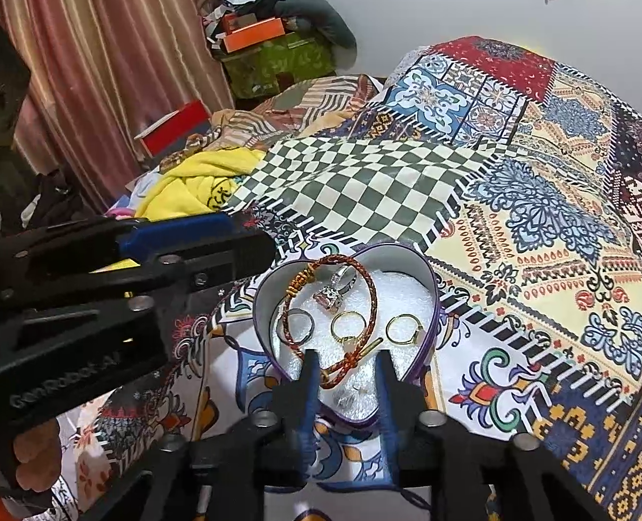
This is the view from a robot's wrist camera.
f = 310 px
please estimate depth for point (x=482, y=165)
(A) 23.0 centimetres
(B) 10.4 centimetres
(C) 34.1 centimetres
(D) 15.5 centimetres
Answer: A
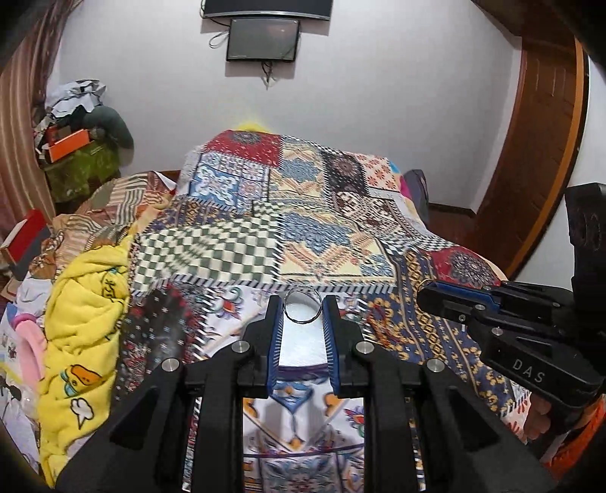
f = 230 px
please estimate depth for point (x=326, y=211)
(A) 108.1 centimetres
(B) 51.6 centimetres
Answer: B
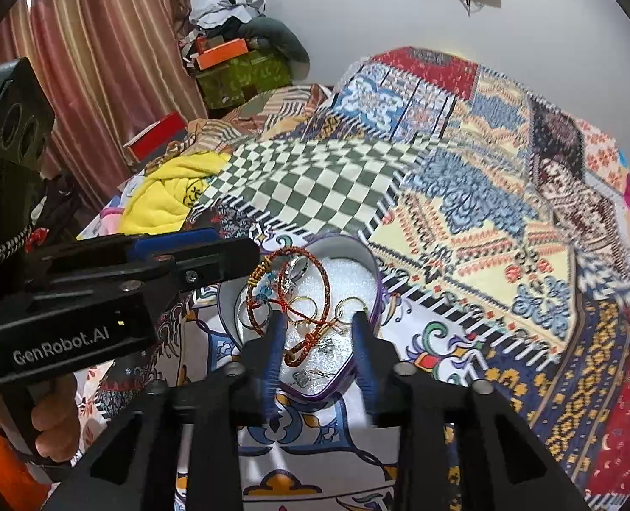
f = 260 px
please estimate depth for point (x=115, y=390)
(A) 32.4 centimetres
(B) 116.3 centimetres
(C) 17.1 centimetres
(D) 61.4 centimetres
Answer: C
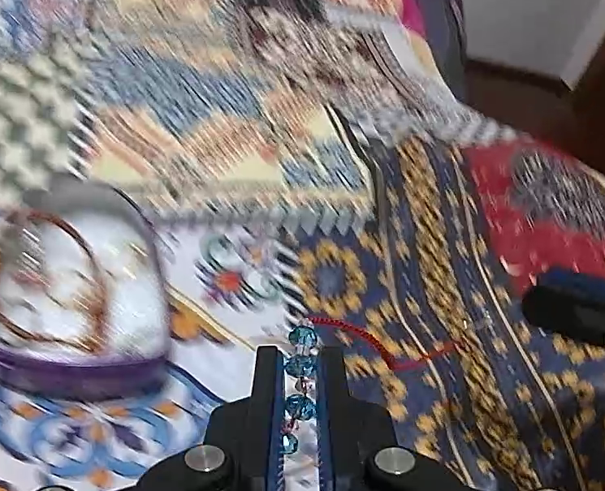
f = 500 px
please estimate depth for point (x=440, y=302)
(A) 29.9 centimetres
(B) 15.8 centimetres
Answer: A
